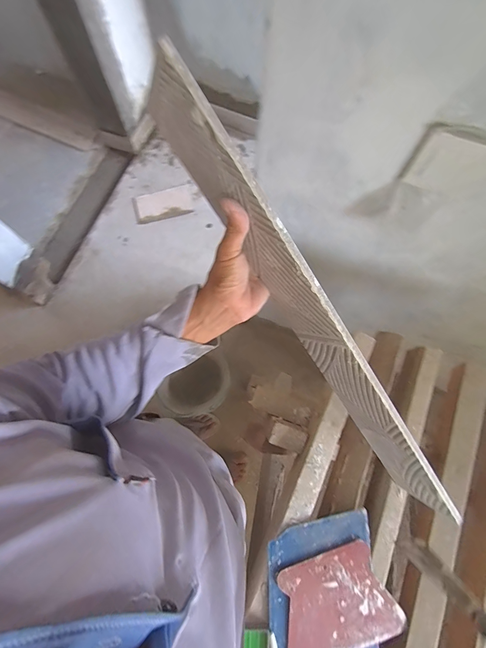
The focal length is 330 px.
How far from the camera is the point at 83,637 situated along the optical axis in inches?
5.67

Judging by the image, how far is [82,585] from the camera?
6.29 inches

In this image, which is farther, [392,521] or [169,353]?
[392,521]

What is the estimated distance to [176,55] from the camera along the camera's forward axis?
254 millimetres

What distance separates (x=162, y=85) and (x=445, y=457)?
23.96 inches

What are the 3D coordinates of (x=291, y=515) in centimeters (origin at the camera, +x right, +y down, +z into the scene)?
(7.2, 28.3, 49.0)

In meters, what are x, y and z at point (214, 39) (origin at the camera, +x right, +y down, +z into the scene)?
(-0.117, -1.151, 1.343)

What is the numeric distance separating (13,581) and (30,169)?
1861 millimetres

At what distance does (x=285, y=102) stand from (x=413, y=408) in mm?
486

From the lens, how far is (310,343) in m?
0.404

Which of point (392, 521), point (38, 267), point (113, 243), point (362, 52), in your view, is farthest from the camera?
point (113, 243)

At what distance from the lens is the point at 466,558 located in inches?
21.34

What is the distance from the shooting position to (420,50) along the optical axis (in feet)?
1.058

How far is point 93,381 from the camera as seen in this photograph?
0.342m

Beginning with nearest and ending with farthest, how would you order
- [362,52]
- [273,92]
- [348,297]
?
[362,52], [273,92], [348,297]

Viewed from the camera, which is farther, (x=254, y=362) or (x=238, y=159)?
(x=254, y=362)

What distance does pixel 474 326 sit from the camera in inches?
29.04

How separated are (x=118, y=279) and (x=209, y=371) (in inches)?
23.09

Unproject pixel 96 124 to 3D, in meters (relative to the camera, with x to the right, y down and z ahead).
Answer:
(-0.667, -0.909, 1.509)

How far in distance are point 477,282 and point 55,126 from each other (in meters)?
1.866

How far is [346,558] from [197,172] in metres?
0.543

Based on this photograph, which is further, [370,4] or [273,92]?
[273,92]

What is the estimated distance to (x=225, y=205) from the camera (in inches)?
11.83
